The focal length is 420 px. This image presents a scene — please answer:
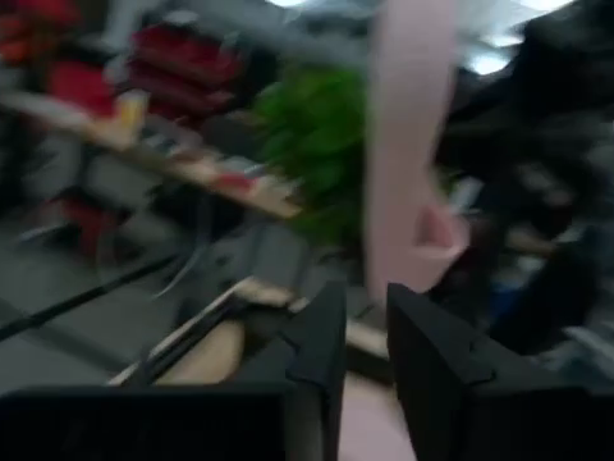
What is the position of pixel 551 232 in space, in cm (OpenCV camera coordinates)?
(16.4, 0.1, 26.7)

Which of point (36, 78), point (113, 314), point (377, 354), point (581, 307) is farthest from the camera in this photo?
point (36, 78)

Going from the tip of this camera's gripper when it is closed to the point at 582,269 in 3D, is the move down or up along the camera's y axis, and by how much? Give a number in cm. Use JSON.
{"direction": "down", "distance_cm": 16.8}

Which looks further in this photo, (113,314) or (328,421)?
(113,314)

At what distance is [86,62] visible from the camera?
264.0 cm

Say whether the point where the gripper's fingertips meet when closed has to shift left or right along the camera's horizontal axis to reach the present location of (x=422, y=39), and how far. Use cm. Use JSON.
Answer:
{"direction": "right", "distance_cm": 2.7}

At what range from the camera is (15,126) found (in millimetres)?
2649

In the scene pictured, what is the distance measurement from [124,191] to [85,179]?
1.013ft

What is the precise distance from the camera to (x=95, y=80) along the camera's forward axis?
2.499 meters

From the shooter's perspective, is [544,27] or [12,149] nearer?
[544,27]

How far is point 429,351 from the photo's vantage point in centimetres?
7.1

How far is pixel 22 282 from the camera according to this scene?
2.160m

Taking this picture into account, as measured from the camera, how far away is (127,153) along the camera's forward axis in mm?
2121

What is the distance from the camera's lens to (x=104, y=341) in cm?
194.1

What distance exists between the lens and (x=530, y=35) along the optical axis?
0.276 m

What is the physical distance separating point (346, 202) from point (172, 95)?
4517 millimetres

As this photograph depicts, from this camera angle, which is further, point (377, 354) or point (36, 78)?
point (36, 78)

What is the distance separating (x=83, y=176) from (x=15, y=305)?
1.031m

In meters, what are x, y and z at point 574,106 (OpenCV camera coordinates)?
(0.182, -0.084, 0.271)

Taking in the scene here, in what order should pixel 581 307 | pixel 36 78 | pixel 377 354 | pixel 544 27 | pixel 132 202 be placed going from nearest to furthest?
pixel 544 27 → pixel 377 354 → pixel 581 307 → pixel 36 78 → pixel 132 202

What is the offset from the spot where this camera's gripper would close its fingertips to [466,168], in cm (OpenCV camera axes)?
(9.6, -6.4, 17.6)

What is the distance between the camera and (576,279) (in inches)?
75.38

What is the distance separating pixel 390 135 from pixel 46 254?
9.247 feet

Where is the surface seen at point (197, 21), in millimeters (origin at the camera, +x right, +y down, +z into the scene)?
(-1201, -2311, 4647)

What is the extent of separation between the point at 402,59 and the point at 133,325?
2.252m

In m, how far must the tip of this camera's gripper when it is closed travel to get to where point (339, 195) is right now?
0.300

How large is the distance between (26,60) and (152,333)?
1.717m
